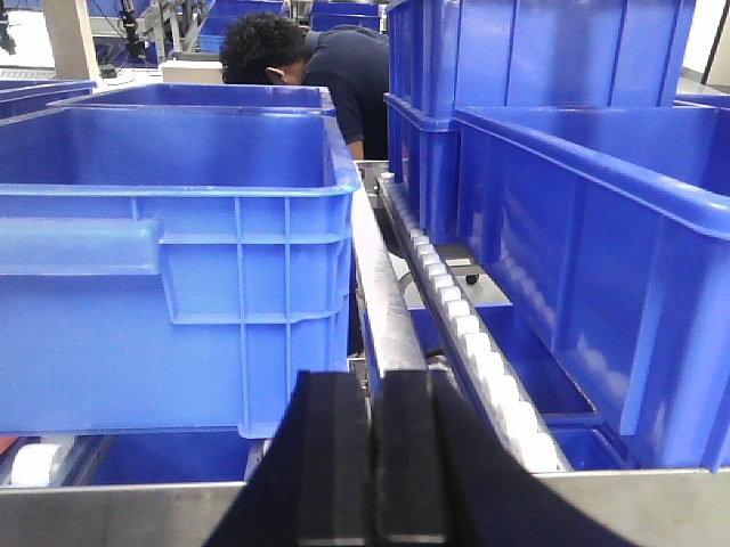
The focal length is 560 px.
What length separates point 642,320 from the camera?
0.319m

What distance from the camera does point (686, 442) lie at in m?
0.317

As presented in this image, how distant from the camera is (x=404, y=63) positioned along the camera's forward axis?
2.809 ft

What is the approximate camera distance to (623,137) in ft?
2.296

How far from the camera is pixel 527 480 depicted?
3.05 inches

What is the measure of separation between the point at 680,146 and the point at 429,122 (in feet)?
1.049

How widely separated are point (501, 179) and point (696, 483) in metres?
0.315

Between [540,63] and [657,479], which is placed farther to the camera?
[540,63]

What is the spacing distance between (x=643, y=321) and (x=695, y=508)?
115 mm

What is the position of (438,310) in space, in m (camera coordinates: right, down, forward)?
(0.076, 0.057, 0.577)

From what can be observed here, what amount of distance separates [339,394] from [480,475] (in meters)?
0.031

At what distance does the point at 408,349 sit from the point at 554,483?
0.565ft

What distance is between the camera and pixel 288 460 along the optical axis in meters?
0.085

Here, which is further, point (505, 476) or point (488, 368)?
point (488, 368)

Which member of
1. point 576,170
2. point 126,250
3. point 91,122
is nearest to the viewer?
point 126,250

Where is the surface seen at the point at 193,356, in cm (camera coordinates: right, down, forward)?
(-10.3, 6.1, 34.1)

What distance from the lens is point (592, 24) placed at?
2.209 feet

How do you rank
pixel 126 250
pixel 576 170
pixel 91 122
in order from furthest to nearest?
pixel 91 122
pixel 576 170
pixel 126 250

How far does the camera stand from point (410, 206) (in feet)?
2.770

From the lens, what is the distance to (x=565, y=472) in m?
0.332

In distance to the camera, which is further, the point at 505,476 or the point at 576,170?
the point at 576,170

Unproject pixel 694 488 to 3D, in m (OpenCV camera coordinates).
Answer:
(0.189, 0.134, 0.325)

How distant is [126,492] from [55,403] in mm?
85
